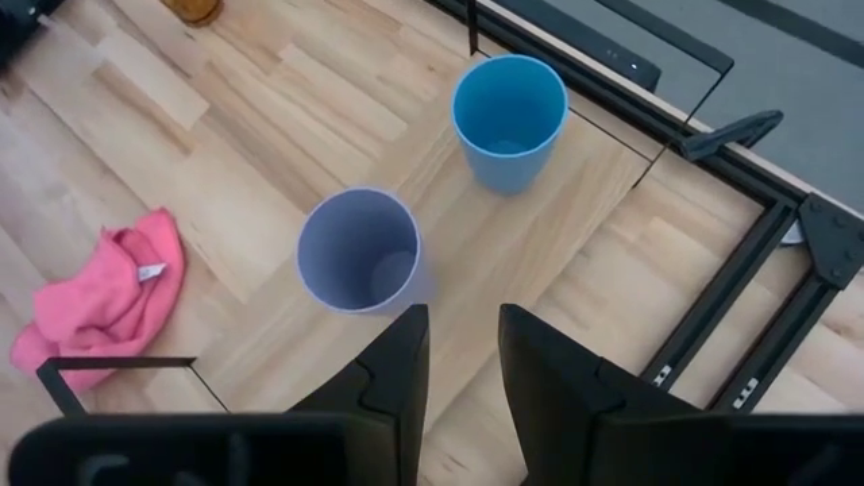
[request] From the tips of the fingers, how far forward along the approach axis is the light blue cup at (510, 93)?
[reply] 26.2 centimeters.
[request] Q: Based on the wrist camera image, which vertical direction must the end effector shift to point directly at the light blue cup at (510, 93)?
[reply] Up.
[request] to reach the light blue cup at (510, 93) do the jaws go right?
[reply] Yes.
